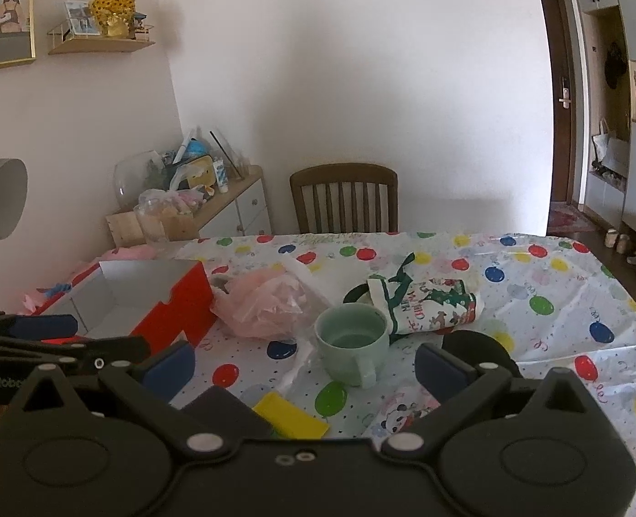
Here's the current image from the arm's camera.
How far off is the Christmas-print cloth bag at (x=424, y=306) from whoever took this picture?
44.6 centimeters
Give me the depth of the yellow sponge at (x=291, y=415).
34.3 centimeters
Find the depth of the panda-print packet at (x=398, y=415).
31.8 centimeters
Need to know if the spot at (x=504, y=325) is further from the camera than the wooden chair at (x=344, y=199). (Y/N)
N
